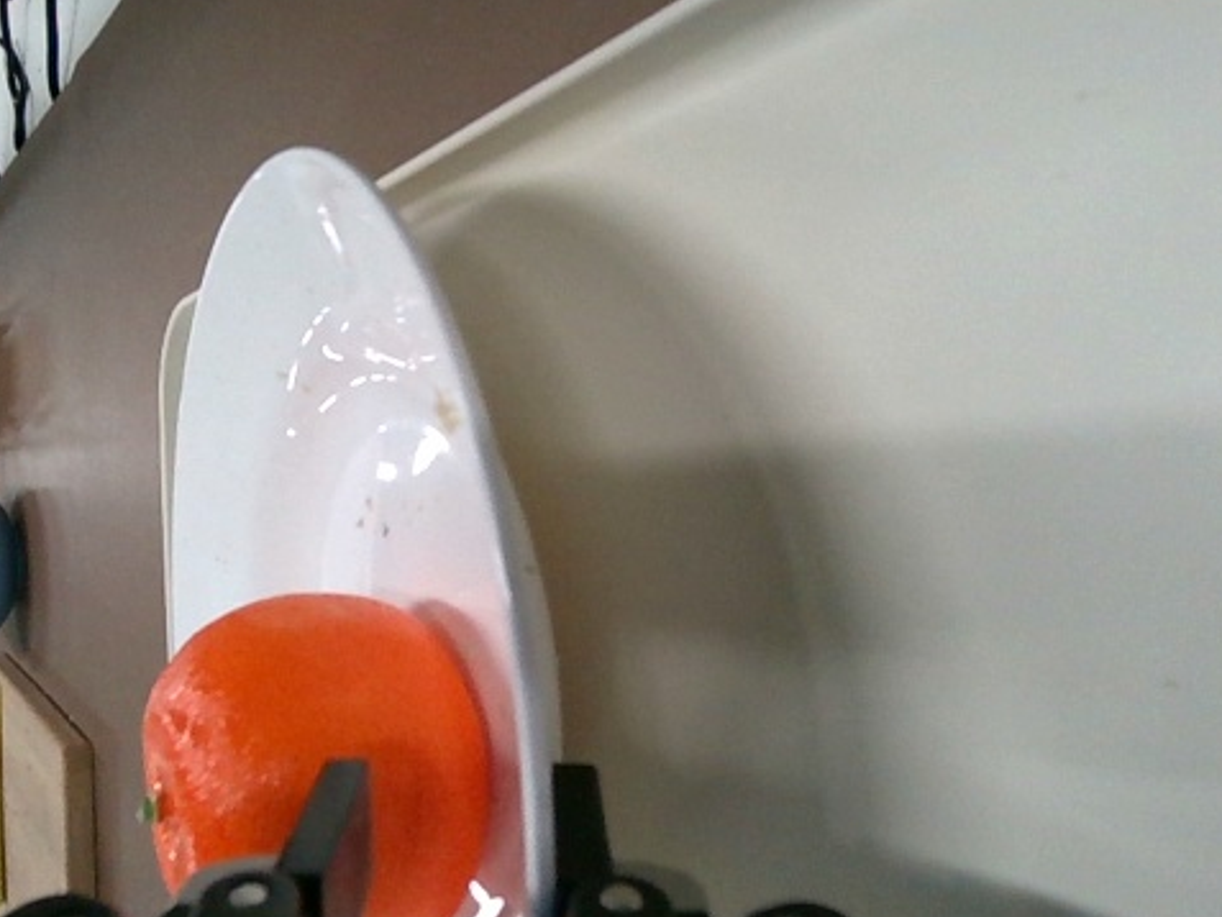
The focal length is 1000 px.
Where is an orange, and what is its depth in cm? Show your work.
Position in the image: (295, 682)
Endpoints: (152, 690), (484, 839)
Apparent size = √((484 − 152)² + (839 − 690)²) = 364 px
Actual size ≈ 6.9 cm
Depth = focal length × actual size / apparent size = 1000 × 6.9 / 364 = 19.0 cm
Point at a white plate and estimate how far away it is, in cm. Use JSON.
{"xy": [334, 457], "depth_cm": 26.3}
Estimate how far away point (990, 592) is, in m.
0.126
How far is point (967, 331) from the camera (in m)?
0.128
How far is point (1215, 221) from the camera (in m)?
0.105
